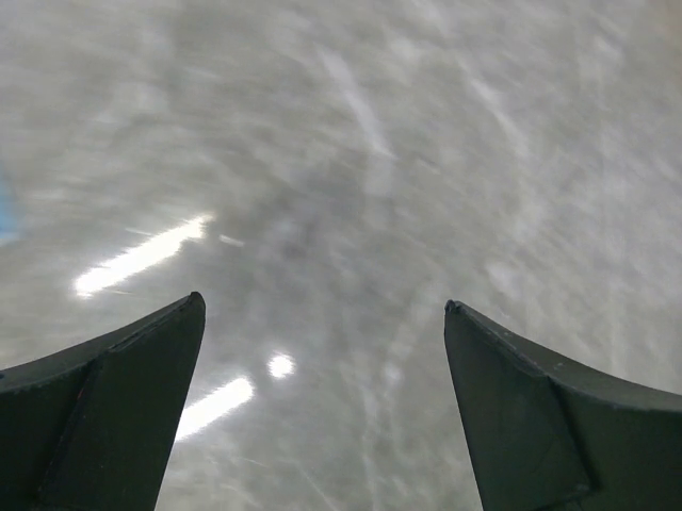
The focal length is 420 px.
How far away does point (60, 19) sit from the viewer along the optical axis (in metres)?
0.29

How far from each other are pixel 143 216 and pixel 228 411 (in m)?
0.17

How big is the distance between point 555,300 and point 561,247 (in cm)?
5.3

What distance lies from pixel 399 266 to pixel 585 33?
294 millimetres

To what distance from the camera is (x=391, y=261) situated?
36.3 cm

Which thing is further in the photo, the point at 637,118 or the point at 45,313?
the point at 637,118

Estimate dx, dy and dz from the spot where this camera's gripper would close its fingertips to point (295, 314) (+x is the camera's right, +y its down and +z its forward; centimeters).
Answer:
(-3.0, 2.9, 19.4)

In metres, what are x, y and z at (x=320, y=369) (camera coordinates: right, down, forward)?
(-0.016, 0.094, 0.353)

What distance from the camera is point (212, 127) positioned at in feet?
1.04

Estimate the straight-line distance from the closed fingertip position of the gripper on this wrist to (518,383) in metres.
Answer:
0.08

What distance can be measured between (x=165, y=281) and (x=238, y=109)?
0.14 m

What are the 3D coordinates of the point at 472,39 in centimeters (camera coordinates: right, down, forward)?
(11.9, -19.5, 36.9)

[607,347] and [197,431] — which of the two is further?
[607,347]

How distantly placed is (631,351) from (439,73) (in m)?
0.35

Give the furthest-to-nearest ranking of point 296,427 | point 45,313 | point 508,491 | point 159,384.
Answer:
point 296,427
point 45,313
point 159,384
point 508,491

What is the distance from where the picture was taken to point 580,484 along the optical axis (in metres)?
0.07

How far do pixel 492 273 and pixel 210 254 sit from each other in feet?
0.83

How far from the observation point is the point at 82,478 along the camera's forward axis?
81mm

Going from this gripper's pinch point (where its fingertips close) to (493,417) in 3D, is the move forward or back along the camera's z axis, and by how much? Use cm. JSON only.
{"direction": "back", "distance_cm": 4.8}

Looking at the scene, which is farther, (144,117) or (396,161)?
(396,161)

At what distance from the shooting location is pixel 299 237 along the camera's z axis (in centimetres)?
34.1

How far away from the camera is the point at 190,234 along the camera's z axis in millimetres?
318

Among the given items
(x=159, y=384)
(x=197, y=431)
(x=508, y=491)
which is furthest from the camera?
(x=197, y=431)

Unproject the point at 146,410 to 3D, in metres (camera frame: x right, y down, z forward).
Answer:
(-0.050, 0.039, 0.106)

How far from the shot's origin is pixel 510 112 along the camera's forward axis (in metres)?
0.38

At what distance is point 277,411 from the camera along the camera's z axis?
0.34 metres

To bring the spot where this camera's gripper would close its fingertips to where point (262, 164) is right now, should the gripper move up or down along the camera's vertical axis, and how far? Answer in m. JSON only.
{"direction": "up", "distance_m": 0.092}
